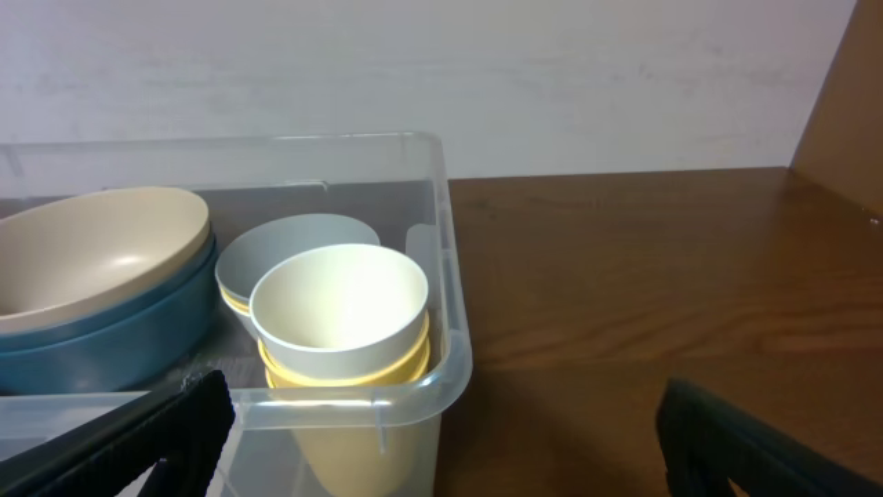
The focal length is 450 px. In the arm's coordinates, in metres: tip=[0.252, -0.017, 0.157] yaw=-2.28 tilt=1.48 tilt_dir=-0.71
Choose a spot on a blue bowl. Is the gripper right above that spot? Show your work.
Blue bowl: pixel (95, 344)
Spot straight below the gripper: below the picture
Offset right in the picture ≈ -0.210 m
Offset up in the picture ≈ 0.134 m
Picture right, in the arm's axes = (cos(yaw), sin(yaw)) = (cos(-2.28), sin(-2.28)) = (-0.651, -0.759)
Picture up, in the arm's axes = (-sin(yaw), cos(yaw)) = (0.759, -0.651)
Move = offset right × picture right + offset up × picture up = -0.210 × (-0.651, -0.759) + 0.134 × (0.759, -0.651) = (0.238, 0.072) m
New position = tip + move = (0.252, -0.017) + (0.238, 0.072) = (0.490, 0.055) m
Distance to move = √(0.238² + 0.072²) = 0.249 m
Lined up (within 0.02 m)? 0.249 ≥ 0.02, so no
